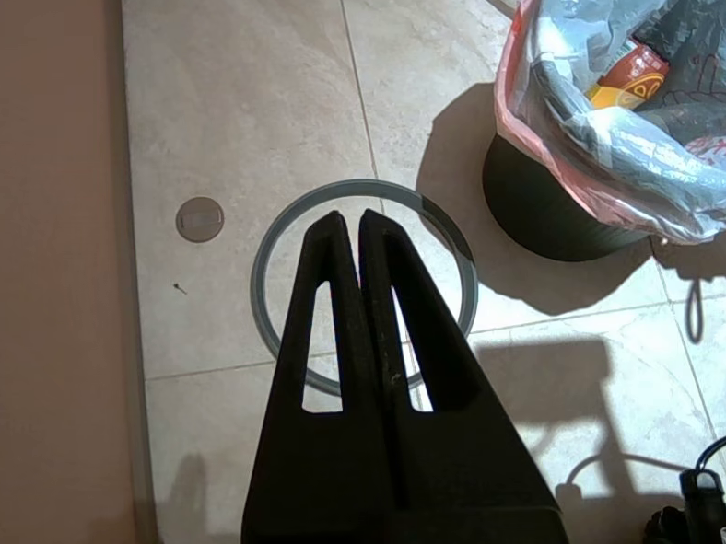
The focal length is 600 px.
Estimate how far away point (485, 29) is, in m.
0.803
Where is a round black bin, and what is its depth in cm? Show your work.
Location: (543, 219)
Edge pixels: (483, 173), (606, 254)
Span in pixels = sqrt((606 - 483)^2 + (254 - 173)^2) = 147 px
Physical span: about 16.3 cm
Depth = focal length * physical span / span in pixels = 600 * 16.3 / 147 = 66.5 cm
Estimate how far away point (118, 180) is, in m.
0.681
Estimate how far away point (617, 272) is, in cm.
68.6
